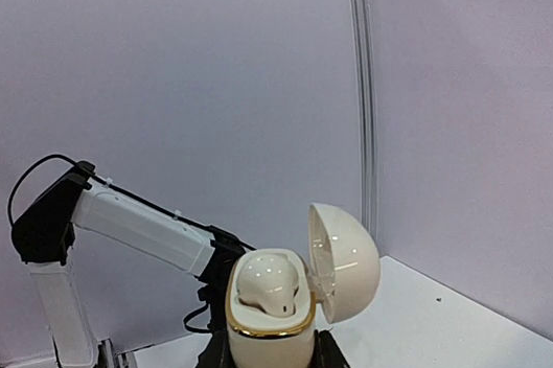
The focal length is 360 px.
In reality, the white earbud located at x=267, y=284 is 15 millimeters wide.
